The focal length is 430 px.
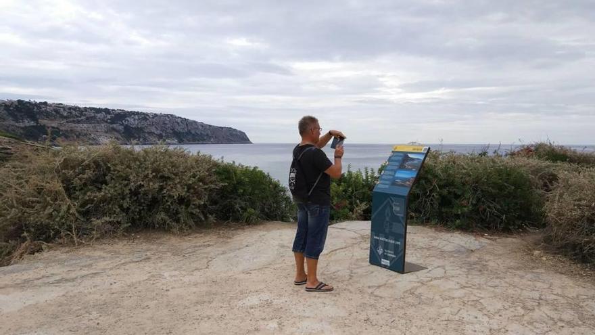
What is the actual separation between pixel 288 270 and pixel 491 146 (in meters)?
9.19

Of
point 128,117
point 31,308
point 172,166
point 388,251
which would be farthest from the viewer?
point 128,117

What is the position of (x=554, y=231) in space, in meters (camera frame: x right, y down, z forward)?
(3.65, 0.91, 6.09)

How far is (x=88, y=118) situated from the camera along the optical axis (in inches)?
645

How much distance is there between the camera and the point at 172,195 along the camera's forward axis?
7.35m

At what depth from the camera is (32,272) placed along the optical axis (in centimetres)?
538

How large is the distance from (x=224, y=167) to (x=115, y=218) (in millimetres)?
2176

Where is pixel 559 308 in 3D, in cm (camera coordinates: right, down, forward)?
(251, 135, 411)

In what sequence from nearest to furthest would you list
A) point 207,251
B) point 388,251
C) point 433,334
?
1. point 433,334
2. point 388,251
3. point 207,251

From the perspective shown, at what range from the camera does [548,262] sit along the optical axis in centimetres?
564

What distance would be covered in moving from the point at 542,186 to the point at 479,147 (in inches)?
120

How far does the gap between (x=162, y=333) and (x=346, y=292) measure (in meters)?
1.91

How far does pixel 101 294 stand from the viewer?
15.0ft

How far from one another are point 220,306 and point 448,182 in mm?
5048

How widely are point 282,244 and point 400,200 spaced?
226 cm

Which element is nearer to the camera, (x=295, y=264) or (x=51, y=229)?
(x=295, y=264)

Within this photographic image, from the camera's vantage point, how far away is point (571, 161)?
42.9ft

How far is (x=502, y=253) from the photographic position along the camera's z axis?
19.9 ft

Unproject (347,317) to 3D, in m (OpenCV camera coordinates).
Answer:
(0.45, 1.37, 3.90)

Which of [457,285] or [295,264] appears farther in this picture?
[295,264]

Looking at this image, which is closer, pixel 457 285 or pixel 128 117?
pixel 457 285

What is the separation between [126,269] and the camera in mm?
5508

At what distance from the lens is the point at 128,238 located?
277 inches
